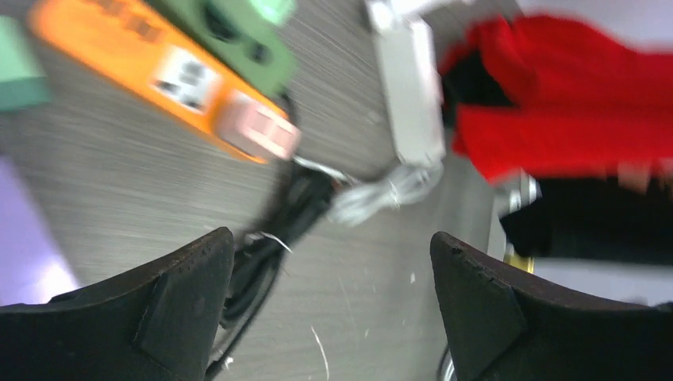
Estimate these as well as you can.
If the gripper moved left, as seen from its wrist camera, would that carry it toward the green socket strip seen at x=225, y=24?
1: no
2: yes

2

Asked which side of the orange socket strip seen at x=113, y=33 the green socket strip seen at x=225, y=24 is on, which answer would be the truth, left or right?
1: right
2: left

1

